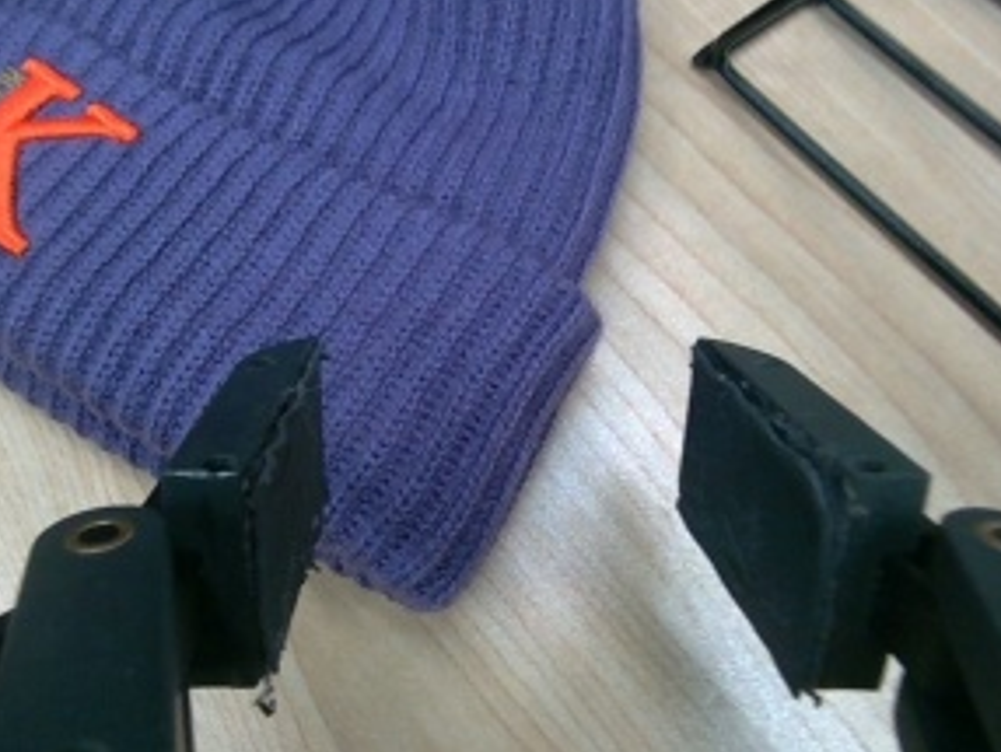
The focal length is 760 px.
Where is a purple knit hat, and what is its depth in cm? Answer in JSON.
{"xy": [82, 218], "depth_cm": 14.8}
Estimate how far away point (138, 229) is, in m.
0.147
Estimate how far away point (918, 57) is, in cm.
16.6
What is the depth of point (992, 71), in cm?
16.6
